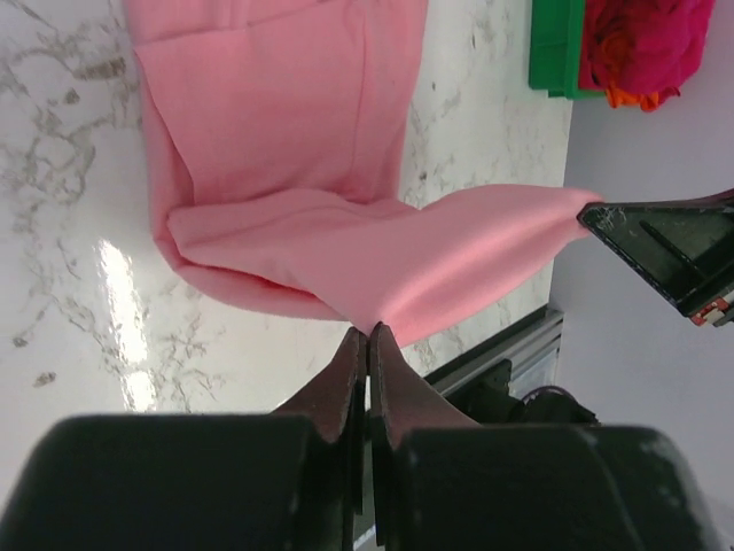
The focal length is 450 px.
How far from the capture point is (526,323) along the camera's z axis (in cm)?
72.3

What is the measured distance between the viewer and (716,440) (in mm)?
688

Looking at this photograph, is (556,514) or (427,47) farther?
(427,47)

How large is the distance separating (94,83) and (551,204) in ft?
0.857

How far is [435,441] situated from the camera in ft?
0.107

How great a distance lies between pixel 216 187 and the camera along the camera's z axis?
28.7 cm

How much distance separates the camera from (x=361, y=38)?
35.0cm

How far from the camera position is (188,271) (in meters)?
0.261

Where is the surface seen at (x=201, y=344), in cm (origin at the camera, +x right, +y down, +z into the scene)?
(-11.8, 4.6, 30.6)

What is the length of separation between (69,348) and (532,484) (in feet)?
0.930

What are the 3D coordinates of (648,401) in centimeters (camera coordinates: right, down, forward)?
(46.2, 20.8, 74.9)

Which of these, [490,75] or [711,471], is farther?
[711,471]

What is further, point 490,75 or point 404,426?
point 490,75

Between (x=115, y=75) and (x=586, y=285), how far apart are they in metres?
0.748

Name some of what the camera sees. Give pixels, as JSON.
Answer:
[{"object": "cloth", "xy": [379, 258]}]

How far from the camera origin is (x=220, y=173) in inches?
11.34

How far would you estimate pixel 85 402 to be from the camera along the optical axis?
0.260 m

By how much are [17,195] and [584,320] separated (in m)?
0.805
